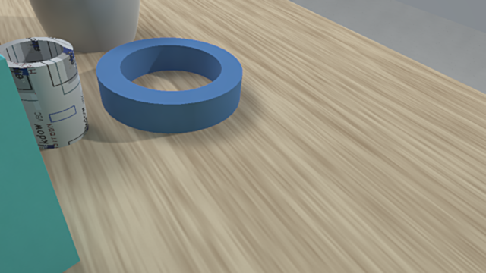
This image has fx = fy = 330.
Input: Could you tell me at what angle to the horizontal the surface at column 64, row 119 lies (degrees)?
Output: 88 degrees
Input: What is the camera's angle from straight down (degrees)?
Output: 52 degrees
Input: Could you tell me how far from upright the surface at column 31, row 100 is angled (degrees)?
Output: 1 degree
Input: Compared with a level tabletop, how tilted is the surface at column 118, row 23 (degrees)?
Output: 81 degrees
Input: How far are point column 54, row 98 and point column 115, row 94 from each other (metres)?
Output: 0.039 m
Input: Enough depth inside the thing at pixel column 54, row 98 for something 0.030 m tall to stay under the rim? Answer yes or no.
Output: yes
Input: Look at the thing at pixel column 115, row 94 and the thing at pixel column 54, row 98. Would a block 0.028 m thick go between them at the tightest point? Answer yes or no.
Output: no
